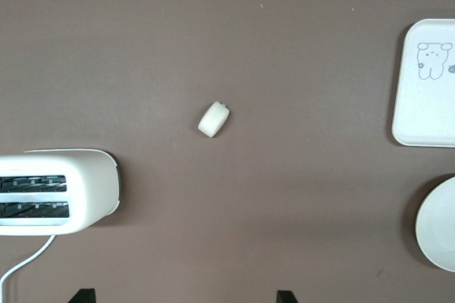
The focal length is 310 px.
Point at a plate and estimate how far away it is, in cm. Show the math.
Pixel: (424, 112)
Edges: (423, 20), (423, 145)
Size in the image = 145 - 20 = 125 px
Real size ≈ 22.1 cm
Distance from the camera = focal length * real size / size in the image = 310 * 22.1 / 125 = 54.8 cm
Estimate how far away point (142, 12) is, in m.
0.568
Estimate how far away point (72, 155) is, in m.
0.503
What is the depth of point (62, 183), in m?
0.486
